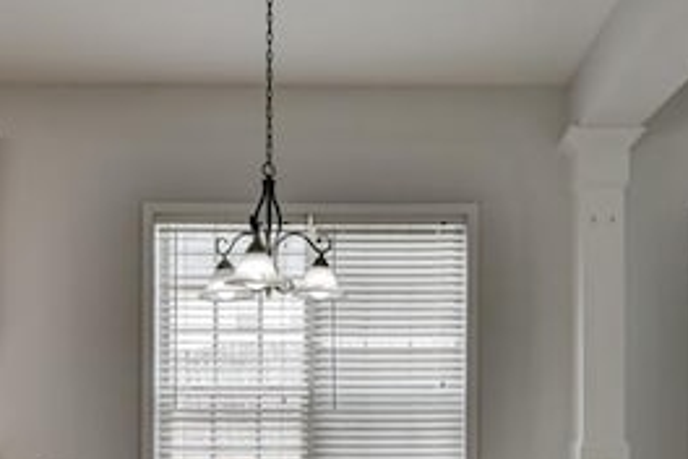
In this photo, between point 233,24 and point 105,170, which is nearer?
point 233,24

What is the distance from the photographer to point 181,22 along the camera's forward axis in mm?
3924

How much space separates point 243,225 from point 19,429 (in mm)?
1576

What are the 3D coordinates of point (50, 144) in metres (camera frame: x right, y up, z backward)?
(-1.54, 0.43, -4.70)

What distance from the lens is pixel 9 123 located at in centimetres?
470

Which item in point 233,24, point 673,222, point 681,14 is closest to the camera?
point 681,14

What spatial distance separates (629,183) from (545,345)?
933mm

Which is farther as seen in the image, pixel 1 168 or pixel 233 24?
pixel 1 168

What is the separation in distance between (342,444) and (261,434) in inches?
16.5

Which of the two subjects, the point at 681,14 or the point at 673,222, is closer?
the point at 681,14

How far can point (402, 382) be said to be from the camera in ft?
14.7

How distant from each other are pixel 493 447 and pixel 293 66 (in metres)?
2.16

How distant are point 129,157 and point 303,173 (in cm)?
92

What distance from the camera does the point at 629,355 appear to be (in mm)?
4538

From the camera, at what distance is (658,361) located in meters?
4.54

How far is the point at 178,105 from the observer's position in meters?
4.72

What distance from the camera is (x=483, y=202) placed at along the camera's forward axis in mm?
4640

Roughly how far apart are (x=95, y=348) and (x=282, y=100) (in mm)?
1623

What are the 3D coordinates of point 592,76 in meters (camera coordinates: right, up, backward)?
(1.12, 0.67, -4.14)

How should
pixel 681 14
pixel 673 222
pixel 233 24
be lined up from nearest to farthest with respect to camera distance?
pixel 681 14, pixel 233 24, pixel 673 222

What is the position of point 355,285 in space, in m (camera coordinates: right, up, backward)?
(0.06, -0.30, -4.53)

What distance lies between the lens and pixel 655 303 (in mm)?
4584

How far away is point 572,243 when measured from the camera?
4.58m
